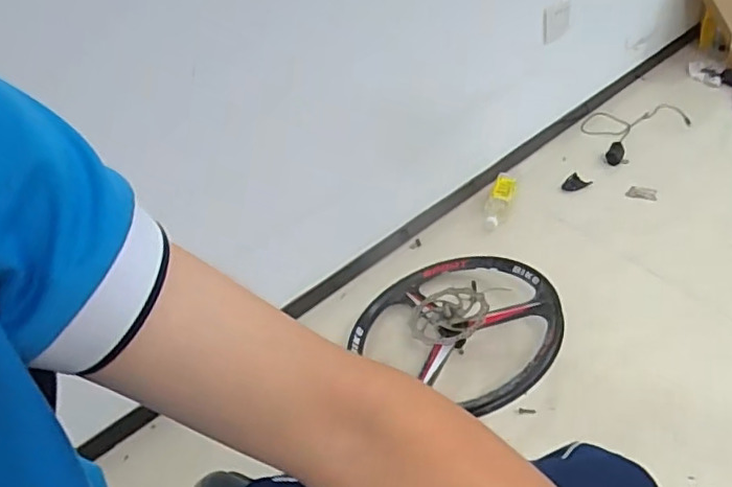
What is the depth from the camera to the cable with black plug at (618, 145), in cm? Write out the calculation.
Edges: (605, 161), (688, 116)
Real span across the view ≈ 26.6 cm
Span in pixels = √((688 − 605)² + (161 − 116)²) = 94 px
Focal length ≈ 600 px
Distance = focal length × real span ÷ span in pixels = 600 × 26.6 ÷ 94 = 169.8 cm
